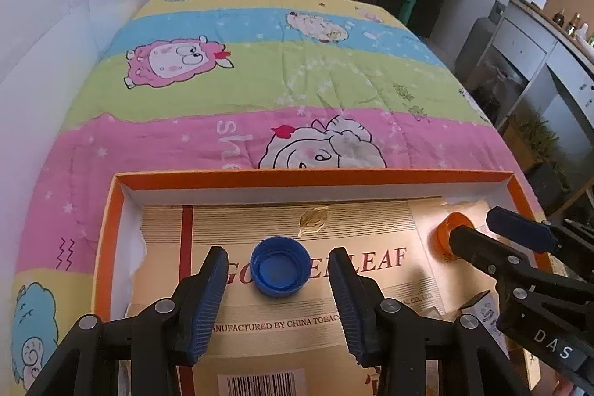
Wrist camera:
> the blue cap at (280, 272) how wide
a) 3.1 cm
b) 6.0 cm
a) 3.1 cm
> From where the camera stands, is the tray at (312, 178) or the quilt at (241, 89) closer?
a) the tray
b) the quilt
a) the tray
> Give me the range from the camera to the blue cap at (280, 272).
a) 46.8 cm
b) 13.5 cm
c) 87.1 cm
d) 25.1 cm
b) 13.5 cm
